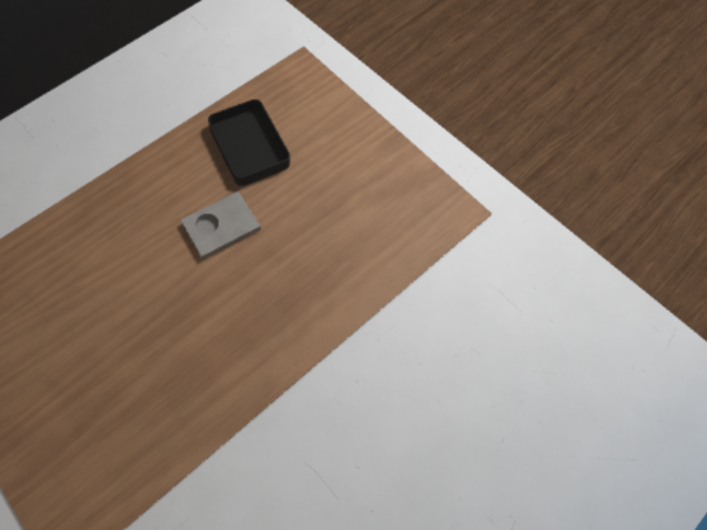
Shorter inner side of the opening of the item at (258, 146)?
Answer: approx. 7 centimeters
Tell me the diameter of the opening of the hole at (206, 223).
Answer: approx. 3 centimeters
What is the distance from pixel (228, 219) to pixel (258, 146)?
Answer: approx. 12 centimeters
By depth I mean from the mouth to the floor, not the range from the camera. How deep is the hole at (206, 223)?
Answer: approx. 1 centimeter
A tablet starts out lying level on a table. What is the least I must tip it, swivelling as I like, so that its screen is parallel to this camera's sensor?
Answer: approx. 24°
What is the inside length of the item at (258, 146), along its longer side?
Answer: approx. 11 centimeters
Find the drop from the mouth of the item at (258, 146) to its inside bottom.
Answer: approx. 2 centimeters
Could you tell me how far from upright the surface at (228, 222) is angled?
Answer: approx. 90°
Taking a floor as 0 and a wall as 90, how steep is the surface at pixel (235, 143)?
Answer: approx. 0°
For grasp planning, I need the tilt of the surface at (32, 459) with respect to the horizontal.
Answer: approx. 0°
